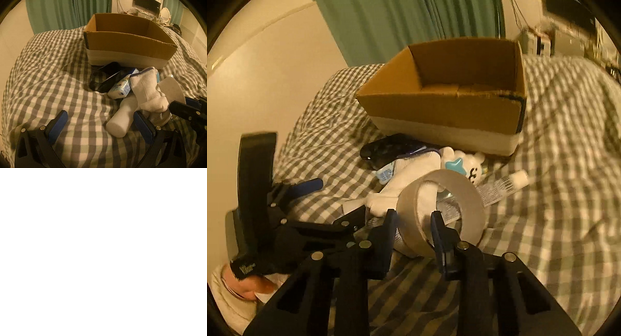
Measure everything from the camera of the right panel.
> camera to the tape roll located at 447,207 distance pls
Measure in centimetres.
15.2
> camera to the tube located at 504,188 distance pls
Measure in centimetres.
14.7
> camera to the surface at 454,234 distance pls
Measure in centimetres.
9.0
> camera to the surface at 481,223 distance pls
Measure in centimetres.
13.3
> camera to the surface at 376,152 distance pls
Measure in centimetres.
22.8
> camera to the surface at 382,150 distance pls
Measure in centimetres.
22.6
